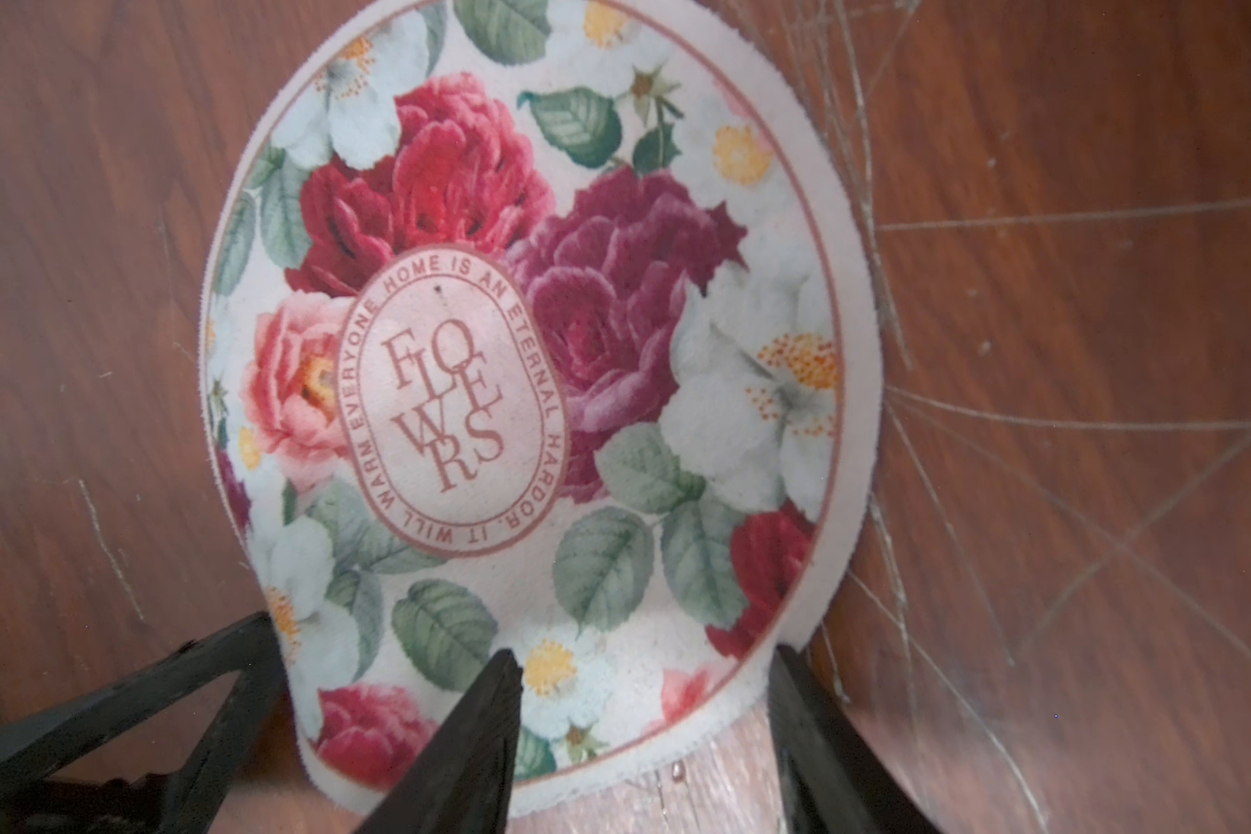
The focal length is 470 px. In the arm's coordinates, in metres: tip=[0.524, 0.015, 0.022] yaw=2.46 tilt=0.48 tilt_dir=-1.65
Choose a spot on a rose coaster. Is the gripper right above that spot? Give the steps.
Rose coaster: pixel (540, 367)
Where the gripper would land: (656, 670)
Gap right in the picture ≈ -0.029 m
Gap up in the picture ≈ 0.059 m
Picture right, in the arm's axes = (cos(yaw), sin(yaw)) = (cos(2.46), sin(2.46)) = (-0.777, 0.630)
Picture up, in the arm's axes = (-sin(yaw), cos(yaw)) = (-0.630, -0.777)
Move = gap right * picture right + gap up * picture up = -0.029 * (-0.777, 0.630) + 0.059 * (-0.630, -0.777) = (-0.015, -0.064) m
New position = tip + move = (0.524, 0.015) + (-0.015, -0.064) = (0.509, -0.049) m
Length of the move = sqrt((-0.015)^2 + (-0.064)^2) = 0.066 m
Lined up (within 0.02 m)? 0.066 >= 0.02, so no
